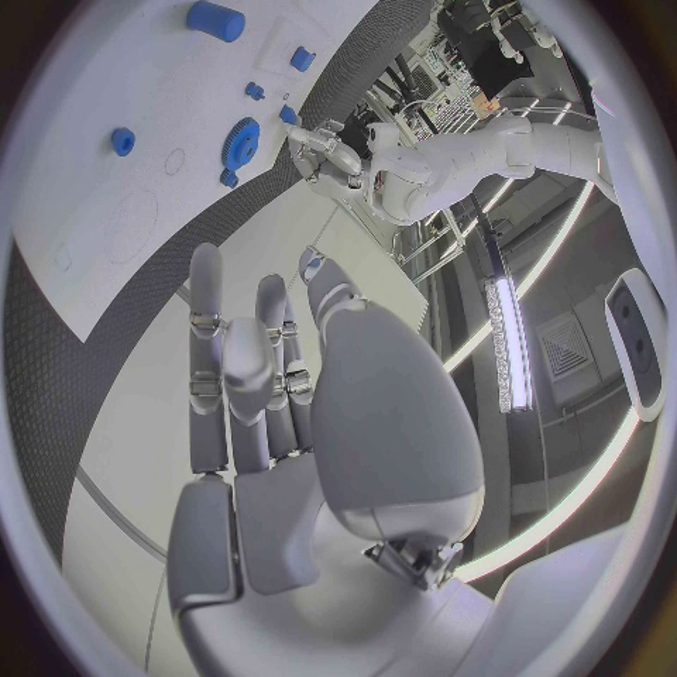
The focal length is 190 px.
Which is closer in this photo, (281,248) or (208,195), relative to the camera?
(208,195)

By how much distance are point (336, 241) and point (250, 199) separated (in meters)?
1.06

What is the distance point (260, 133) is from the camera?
211 mm

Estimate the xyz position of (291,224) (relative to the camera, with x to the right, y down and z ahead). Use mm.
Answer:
(-285, -635, 1217)

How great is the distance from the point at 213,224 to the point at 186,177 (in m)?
0.17

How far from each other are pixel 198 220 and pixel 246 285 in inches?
33.95

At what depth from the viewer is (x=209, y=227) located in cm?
28.7

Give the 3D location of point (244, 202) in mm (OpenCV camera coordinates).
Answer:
(-195, -244, 358)

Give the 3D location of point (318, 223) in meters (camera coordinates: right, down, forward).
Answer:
(-0.112, -0.723, 1.385)

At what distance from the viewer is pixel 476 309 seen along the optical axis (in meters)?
2.22

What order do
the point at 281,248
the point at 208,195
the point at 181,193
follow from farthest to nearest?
1. the point at 281,248
2. the point at 208,195
3. the point at 181,193

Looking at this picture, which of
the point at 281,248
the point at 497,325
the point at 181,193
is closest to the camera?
the point at 181,193

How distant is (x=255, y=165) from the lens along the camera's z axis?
0.902ft

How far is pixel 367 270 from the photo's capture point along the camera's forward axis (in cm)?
137.4

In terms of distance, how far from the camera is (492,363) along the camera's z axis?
6.045 ft

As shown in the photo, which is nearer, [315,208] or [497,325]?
[497,325]

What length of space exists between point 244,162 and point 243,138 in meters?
0.03

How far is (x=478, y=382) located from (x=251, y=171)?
8.841ft

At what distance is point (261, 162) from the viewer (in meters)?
0.29

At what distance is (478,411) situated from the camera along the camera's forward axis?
1857 mm

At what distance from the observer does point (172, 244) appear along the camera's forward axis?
20.6cm

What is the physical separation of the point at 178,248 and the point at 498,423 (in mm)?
2653
